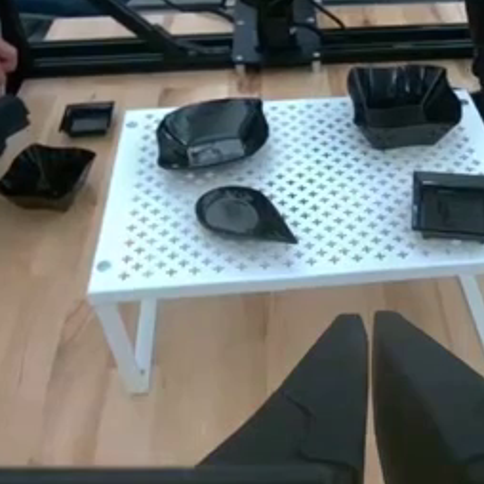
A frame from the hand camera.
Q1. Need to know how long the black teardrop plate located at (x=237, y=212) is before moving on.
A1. 0.062m

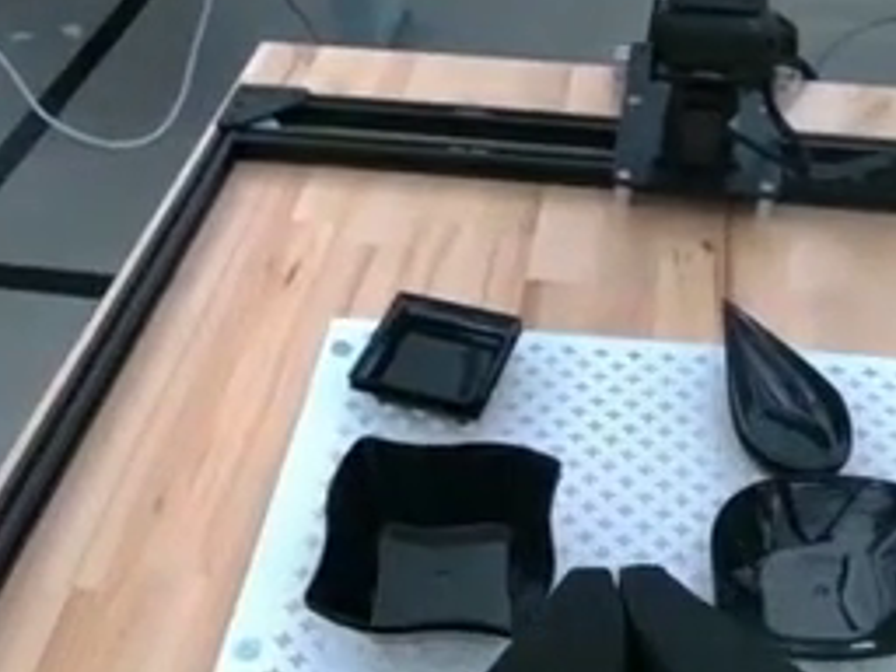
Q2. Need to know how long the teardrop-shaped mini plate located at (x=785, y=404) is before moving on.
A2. 0.072m

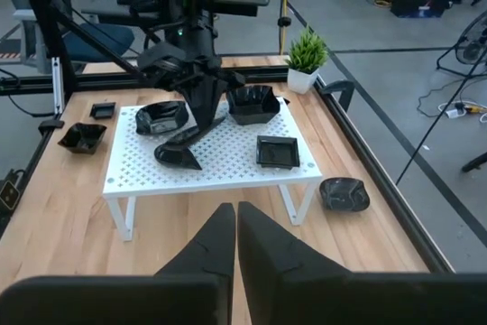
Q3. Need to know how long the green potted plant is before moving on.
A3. 0.151m

